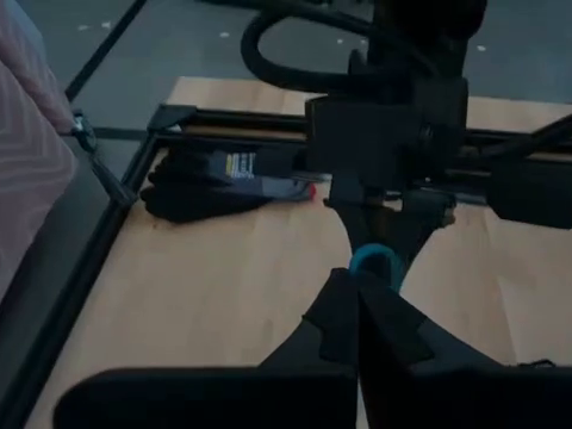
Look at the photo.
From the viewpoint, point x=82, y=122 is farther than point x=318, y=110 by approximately 140.7 cm.
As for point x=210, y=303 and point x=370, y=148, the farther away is point x=210, y=303.
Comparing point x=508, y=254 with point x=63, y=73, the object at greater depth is point x=63, y=73.
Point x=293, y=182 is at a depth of 52.2 cm.
